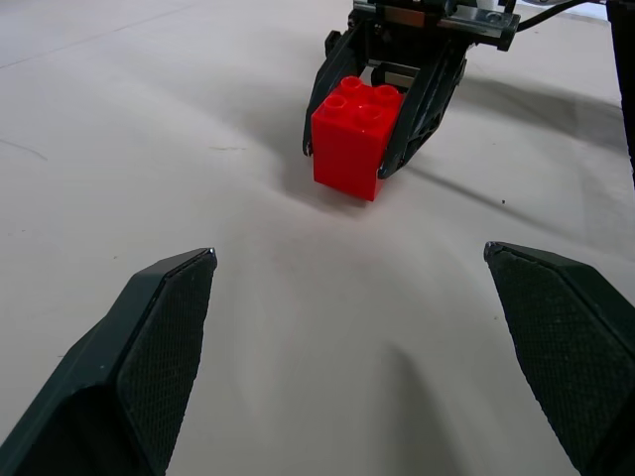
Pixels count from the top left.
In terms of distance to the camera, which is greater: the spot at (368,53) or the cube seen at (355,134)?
The spot at (368,53).
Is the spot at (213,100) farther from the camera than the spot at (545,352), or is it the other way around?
The spot at (213,100).
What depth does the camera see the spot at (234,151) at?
208 mm.
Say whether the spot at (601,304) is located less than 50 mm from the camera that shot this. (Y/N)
N.
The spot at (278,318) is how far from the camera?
136 mm.
